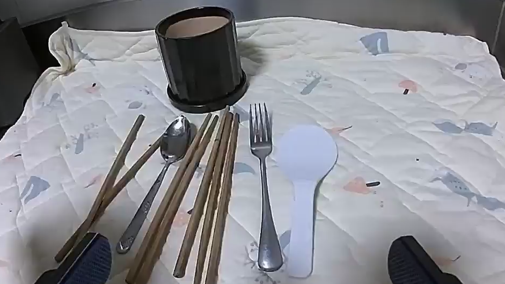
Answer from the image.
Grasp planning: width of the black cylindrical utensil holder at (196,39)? Around 9.5 centimetres across.
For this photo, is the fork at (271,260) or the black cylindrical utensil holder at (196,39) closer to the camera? the fork
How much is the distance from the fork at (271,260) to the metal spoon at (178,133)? Roughly 18.6 centimetres.
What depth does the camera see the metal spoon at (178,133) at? Its depth is about 38.1 centimetres.
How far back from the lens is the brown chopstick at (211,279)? Maybe 26.0 centimetres.
